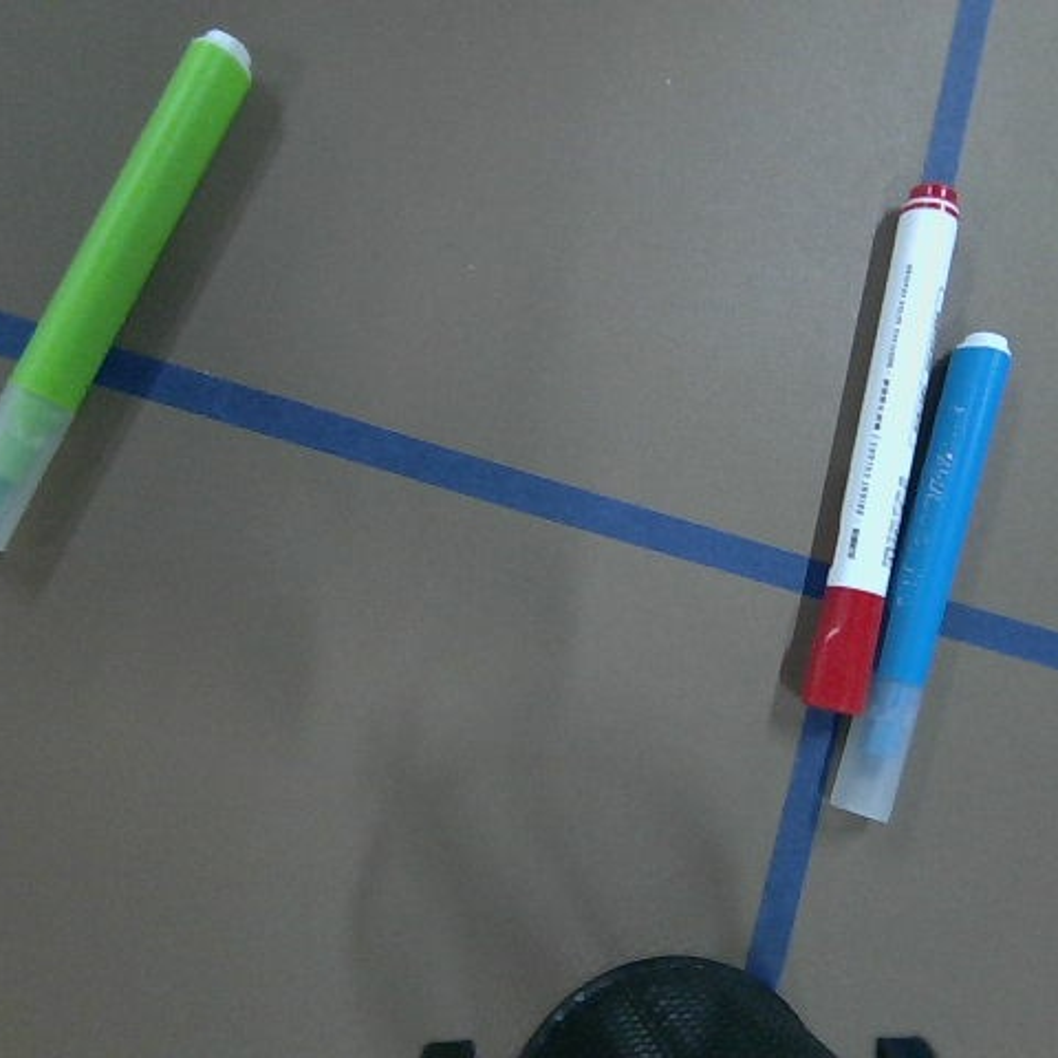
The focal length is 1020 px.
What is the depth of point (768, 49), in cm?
28.4
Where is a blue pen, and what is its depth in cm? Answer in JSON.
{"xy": [876, 748], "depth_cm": 25.8}
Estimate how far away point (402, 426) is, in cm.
25.4
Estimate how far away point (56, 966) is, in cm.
22.7
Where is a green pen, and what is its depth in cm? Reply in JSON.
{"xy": [106, 274], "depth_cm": 23.4}
